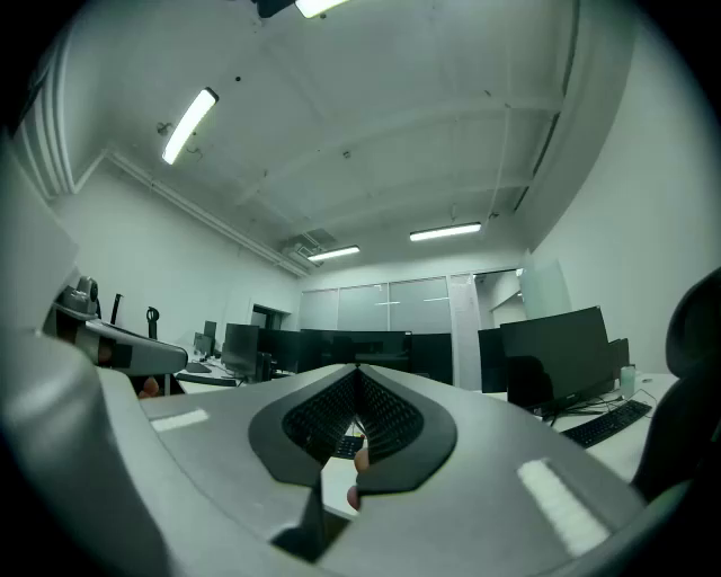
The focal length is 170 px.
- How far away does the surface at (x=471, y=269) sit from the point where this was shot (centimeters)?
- About 285.8 centimeters from the camera.
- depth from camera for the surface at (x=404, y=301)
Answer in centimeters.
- Roughly 319.9 centimeters from the viewpoint.
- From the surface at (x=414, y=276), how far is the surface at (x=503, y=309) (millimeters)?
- Estimated: 1799 millimeters.
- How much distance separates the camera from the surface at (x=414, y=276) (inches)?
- The depth is 129.0 inches.
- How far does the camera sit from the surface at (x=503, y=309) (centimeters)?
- That's 254.5 centimeters.
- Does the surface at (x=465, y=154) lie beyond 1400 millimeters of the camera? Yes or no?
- Yes.
